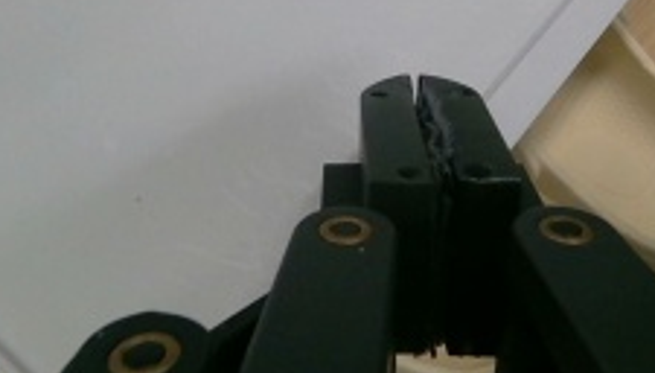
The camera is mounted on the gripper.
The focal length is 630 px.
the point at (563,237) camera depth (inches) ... 2.8
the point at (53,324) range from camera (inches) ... 4.2
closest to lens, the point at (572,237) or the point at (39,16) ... point at (572,237)
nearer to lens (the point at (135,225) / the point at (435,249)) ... point at (435,249)
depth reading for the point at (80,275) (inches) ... 4.4
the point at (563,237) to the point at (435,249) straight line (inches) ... 0.6
